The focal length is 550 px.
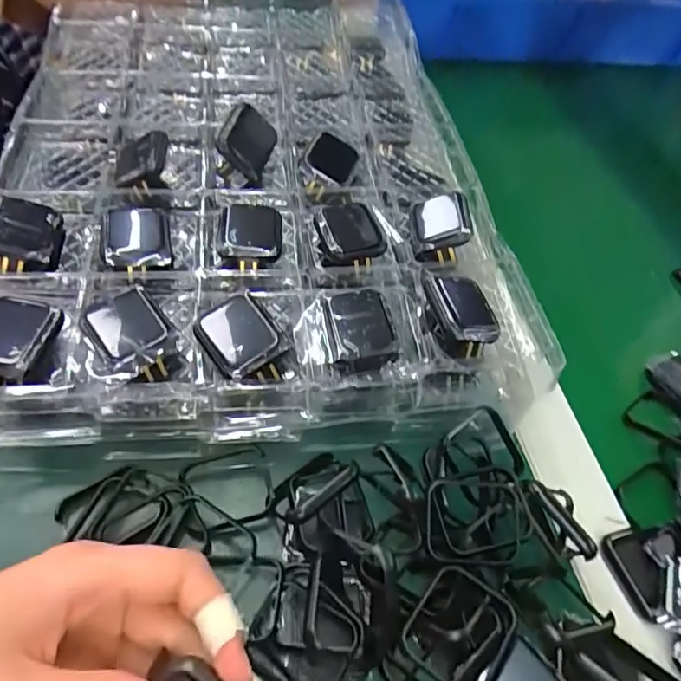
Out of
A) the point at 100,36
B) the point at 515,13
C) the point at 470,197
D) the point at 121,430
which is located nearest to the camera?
the point at 121,430

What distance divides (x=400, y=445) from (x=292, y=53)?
0.378 m

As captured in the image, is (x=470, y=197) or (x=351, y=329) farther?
(x=470, y=197)

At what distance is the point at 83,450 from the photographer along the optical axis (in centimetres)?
26.8

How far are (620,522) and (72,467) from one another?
11.25 inches

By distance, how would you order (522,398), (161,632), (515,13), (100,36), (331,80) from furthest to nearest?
(515,13) → (100,36) → (331,80) → (522,398) → (161,632)

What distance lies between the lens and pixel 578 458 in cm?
28.7

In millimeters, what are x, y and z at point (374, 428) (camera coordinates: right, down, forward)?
(18, 46, 286)

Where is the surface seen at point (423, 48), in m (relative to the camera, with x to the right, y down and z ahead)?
(0.083, -0.292, 0.548)

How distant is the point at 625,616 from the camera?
0.262m

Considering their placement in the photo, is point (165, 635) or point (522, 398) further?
point (522, 398)

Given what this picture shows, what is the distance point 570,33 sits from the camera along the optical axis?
0.590 meters

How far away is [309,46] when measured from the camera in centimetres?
49.7

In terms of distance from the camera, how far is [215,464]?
0.281m

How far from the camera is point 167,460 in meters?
0.277

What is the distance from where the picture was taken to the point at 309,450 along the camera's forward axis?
11.31 inches

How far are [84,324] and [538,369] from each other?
0.227 meters

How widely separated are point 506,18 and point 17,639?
2.169ft

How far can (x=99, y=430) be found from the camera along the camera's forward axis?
0.838 ft

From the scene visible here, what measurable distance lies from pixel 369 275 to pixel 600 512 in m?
0.179

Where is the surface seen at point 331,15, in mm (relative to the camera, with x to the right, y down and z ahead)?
(-8, -301, 506)

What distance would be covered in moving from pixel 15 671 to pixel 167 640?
0.156 feet

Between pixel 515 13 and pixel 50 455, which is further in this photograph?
pixel 515 13
